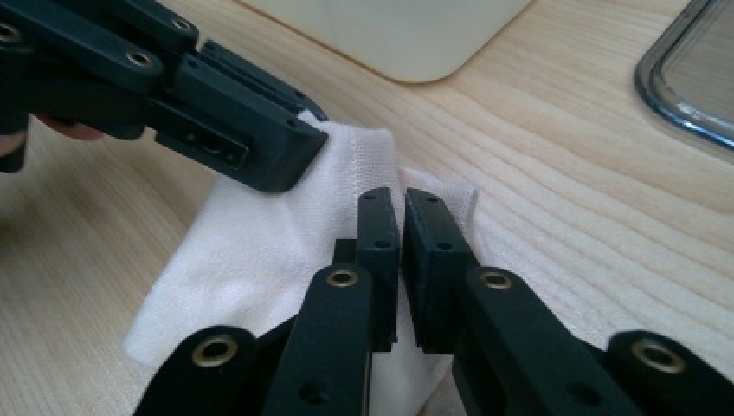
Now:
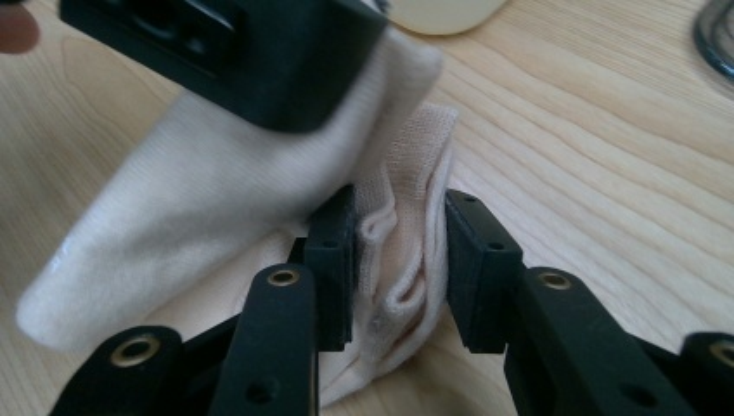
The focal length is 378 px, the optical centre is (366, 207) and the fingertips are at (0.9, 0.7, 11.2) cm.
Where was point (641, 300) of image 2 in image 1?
[594, 313]
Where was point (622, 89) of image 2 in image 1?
[576, 128]
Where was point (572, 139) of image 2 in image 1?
[534, 173]
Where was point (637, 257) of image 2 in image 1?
[591, 275]
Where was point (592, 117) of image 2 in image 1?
[551, 152]
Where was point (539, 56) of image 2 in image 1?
[505, 99]
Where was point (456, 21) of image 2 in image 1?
[432, 72]
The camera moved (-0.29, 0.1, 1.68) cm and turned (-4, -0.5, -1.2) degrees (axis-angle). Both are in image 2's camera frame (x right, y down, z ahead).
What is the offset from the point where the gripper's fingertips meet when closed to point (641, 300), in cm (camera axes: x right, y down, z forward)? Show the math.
In image 1: (594, 313)
Lens distortion: small
Corrected for the turn = (594, 313) rotated by (4, 0.5, 1.2) degrees = (593, 290)
Shift in x = 593 - 641 = -48 px
Pixels from centre = 593 - 366 = 227 px
Depth = (focal length * move right - pixels from centre * move ahead) / shift = (378 * (-0.29) - 227 * 1.68) / (-48) = (-109.62 - 381.36) / (-48) = -490.98 / (-48) = 10.2 cm
Right of the camera = (x - centre x) * depth / focal length = (641 - 366) * 10.2 / 378 = 7.4 cm
Down from the camera = (y - centre y) * depth / focal length = (300 - 207) * 10.2 / 378 = 2.5 cm
Offset = (right, down, depth) - fingertips = (7.4, 2.5, 10.2) - (0.9, 0.7, 11.2) = (6.5, 1.8, -1.0) cm
Between the fingers? no
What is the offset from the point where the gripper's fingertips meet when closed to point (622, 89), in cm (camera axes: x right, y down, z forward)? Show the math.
In image 1: (576, 128)
Lens distortion: small
Corrected for the turn = (576, 128) rotated by (4, 0.5, 1.2) degrees = (586, 104)
Shift in x = 586 - 622 = -36 px
Pixels from centre = 586 - 366 = 220 px
Depth = (focal length * move right - pixels from centre * move ahead) / shift = (378 * (-0.29) - 220 * 1.68) / (-36) = (-109.62 - 369.6) / (-36) = -479.22 / (-36) = 13.3 cm
Right of the camera = (x - centre x) * depth / focal length = (622 - 366) * 13.3 / 378 = 9.0 cm
Down from the camera = (y - centre y) * depth / focal length = (89 - 207) * 13.3 / 378 = -4.2 cm
Offset = (right, down, depth) - fingertips = (9.0, -4.2, 13.3) - (0.9, 0.7, 11.2) = (8.1, -4.9, 2.1) cm
Between the fingers? no
